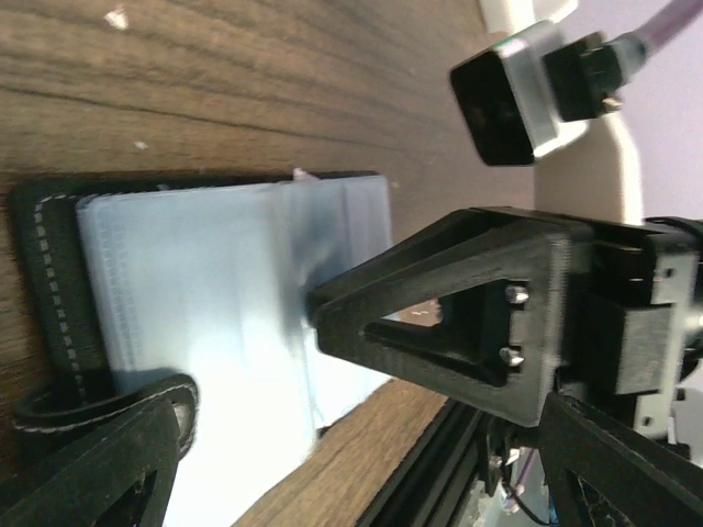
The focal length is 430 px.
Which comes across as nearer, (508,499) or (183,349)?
(183,349)

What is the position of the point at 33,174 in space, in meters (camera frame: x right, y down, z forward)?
(-0.068, -0.020, 0.090)

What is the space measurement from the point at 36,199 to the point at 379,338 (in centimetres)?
10.1

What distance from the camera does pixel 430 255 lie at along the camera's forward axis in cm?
16.6

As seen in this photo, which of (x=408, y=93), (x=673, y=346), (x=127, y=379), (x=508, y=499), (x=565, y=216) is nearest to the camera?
(x=127, y=379)

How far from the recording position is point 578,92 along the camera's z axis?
5.08 inches

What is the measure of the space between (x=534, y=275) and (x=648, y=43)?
7.7cm

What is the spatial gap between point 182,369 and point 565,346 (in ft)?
0.36

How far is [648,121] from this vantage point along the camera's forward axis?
0.61 metres

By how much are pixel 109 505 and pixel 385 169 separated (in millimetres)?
194

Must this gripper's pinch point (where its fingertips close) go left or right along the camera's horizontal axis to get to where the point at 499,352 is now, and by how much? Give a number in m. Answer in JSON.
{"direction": "right", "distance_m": 0.046}

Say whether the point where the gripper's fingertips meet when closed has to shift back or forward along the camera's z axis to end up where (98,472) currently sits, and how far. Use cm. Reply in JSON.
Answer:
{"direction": "back", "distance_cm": 2.8}

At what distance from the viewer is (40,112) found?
3.59 inches

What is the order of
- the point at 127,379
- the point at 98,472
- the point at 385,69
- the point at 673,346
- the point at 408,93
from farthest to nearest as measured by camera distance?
the point at 408,93, the point at 385,69, the point at 673,346, the point at 127,379, the point at 98,472

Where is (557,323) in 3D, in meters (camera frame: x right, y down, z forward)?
(0.060, 0.017, 0.128)

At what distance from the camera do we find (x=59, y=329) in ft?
0.30

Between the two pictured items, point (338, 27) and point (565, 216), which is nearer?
point (565, 216)

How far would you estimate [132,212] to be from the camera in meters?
0.10

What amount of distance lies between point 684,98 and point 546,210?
0.60 metres

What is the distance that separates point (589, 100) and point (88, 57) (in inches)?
5.36

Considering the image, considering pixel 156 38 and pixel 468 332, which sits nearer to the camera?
pixel 156 38

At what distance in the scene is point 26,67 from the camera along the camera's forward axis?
0.09 metres

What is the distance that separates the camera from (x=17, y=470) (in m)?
0.09

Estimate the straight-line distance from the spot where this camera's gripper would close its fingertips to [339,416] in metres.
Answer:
0.09

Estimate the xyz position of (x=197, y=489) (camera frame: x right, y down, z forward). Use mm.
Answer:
(-42, 59, 114)

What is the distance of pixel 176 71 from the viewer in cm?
12.0

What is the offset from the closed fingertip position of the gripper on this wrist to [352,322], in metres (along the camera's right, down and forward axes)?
(-0.002, -0.017, 0.044)
